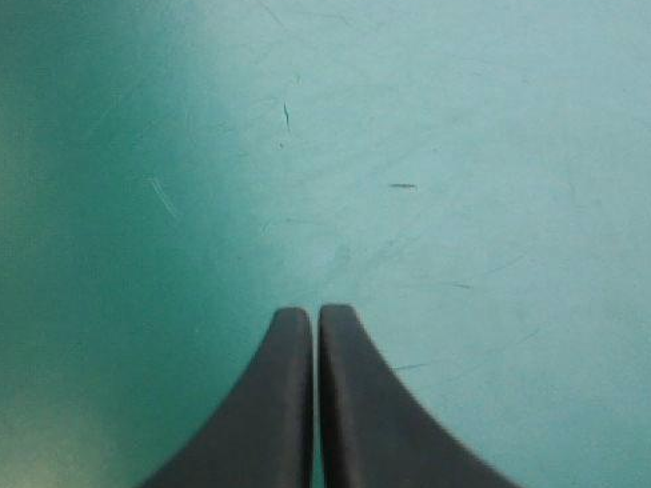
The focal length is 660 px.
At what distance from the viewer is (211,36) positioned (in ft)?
0.82

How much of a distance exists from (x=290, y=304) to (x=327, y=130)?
0.07 metres

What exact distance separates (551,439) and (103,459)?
14.0cm

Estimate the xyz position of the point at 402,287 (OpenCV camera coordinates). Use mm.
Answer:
(26, 15, 226)

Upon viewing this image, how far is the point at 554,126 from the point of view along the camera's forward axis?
23.9cm

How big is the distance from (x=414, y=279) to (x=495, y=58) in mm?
90

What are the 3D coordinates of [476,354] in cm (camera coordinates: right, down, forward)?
(4.9, 3.6, 22.1)

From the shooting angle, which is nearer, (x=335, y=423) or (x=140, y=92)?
(x=335, y=423)

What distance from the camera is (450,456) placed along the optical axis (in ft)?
0.24

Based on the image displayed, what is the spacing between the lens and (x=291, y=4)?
25.1 centimetres

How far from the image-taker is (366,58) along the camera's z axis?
24.5 cm

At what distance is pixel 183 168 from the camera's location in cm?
23.6

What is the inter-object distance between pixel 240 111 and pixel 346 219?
0.06m

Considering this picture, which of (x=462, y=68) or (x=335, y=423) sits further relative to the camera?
(x=462, y=68)

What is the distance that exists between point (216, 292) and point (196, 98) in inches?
2.91

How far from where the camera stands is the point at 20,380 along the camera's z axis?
0.22m

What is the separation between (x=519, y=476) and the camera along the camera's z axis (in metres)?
0.21

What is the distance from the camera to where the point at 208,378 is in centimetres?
22.0

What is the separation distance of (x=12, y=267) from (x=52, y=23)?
0.319 feet

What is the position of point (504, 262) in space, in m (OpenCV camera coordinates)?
(0.061, 0.006, 0.228)

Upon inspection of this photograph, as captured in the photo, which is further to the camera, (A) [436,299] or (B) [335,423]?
(A) [436,299]
